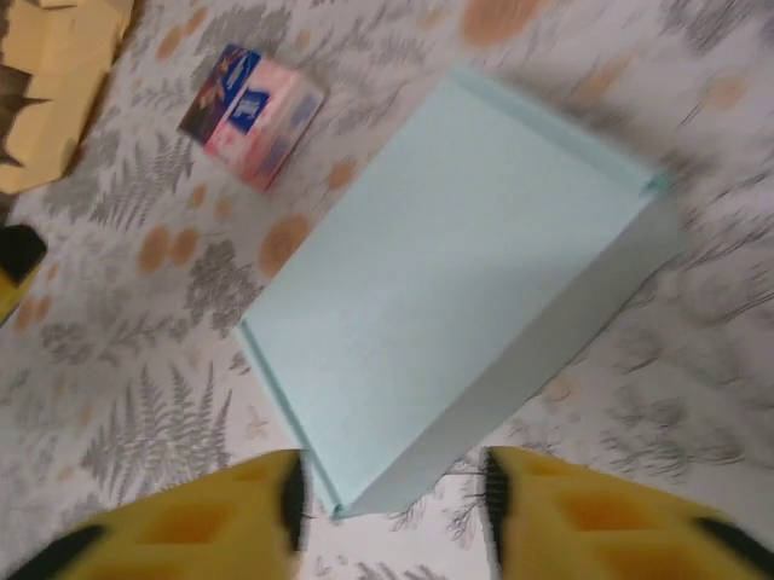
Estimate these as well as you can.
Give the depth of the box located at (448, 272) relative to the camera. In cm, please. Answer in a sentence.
The camera sees the box located at (448, 272) at a depth of 16.4 cm.
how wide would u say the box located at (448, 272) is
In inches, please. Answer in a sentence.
Measured across, the box located at (448, 272) comes to 5.9 in.
